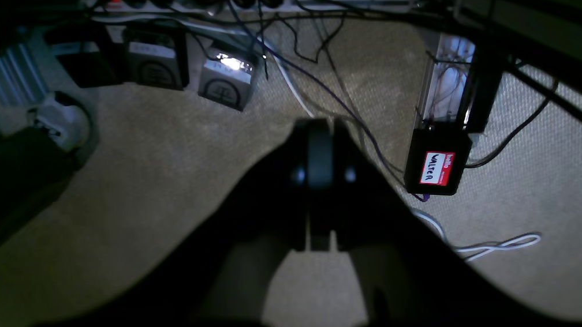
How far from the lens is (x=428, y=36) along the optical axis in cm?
50.7

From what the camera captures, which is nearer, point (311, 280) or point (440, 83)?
point (440, 83)

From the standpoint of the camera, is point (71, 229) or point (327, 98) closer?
point (327, 98)

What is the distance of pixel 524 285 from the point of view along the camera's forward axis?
79.5 cm

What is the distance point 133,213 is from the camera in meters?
0.892

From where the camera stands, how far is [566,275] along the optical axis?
0.747 meters

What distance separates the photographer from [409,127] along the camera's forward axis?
61.1 centimetres

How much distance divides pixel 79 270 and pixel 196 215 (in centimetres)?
52.7

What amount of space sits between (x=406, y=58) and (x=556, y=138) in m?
0.344

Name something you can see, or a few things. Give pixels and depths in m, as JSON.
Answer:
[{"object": "labelled black box", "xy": [437, 168], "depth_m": 0.581}]

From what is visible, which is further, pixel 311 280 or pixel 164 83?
pixel 311 280

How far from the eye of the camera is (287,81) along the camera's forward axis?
61.0cm

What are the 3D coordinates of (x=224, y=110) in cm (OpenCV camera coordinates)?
(-13.8, -11.2, 67.1)

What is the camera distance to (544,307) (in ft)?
2.707

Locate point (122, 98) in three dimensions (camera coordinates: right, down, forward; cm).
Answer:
(-36.1, -14.0, 70.5)

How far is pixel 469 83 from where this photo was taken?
0.500 m

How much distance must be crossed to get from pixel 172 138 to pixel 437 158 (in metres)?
0.571

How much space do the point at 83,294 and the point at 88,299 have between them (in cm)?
2.3
